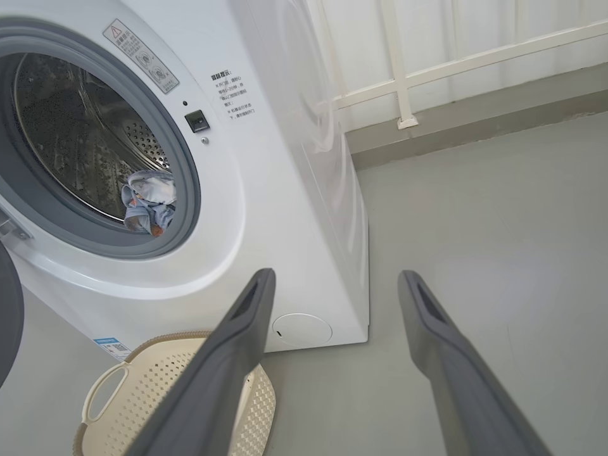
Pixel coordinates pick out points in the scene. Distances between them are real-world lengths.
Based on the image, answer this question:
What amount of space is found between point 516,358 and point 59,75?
0.880 metres

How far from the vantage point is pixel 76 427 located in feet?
2.152

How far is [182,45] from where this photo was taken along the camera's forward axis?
288 millimetres

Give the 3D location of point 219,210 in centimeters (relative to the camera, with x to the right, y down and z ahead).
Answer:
(-11.0, -2.2, 41.5)

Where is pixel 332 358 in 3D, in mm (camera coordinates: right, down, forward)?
(52, 231, 543)

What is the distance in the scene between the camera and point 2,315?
0.479m

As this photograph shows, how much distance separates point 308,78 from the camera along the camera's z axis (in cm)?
46.4

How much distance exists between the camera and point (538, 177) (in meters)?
0.705

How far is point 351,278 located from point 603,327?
371 mm

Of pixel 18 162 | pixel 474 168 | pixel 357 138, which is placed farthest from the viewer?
pixel 357 138

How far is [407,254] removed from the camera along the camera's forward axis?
0.666 metres

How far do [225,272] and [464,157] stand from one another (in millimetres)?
789

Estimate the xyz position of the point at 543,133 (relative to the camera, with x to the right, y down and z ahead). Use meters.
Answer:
(0.701, -0.276, 0.841)

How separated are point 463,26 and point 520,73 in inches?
10.33

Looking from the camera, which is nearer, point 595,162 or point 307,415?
point 307,415

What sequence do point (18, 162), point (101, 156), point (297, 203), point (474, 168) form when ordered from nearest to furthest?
1. point (297, 203)
2. point (18, 162)
3. point (101, 156)
4. point (474, 168)

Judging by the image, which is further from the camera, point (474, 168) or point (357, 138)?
point (357, 138)

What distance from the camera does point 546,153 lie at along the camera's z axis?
2.503 ft

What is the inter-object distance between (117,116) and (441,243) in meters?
0.741

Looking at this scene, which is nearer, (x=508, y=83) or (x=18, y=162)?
(x=18, y=162)

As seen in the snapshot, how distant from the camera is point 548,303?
1.520 feet

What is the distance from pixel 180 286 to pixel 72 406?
476 mm

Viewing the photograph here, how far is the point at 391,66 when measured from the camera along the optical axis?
3.167 ft
